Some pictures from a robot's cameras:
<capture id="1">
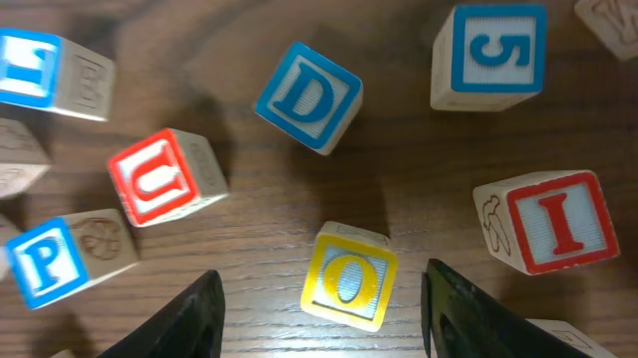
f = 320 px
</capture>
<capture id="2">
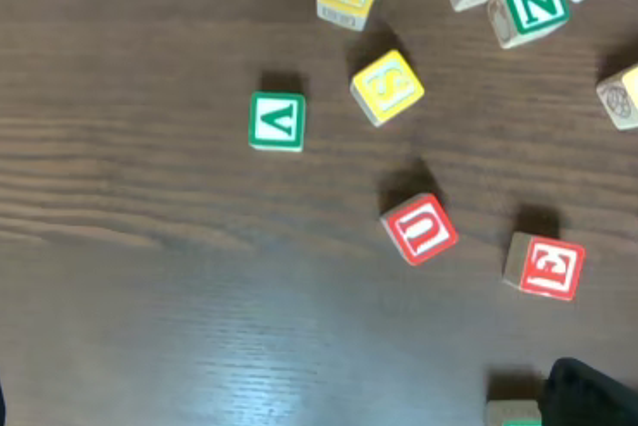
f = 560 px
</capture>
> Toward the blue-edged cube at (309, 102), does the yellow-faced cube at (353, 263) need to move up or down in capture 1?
Up.
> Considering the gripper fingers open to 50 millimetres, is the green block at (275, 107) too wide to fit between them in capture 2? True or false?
False.
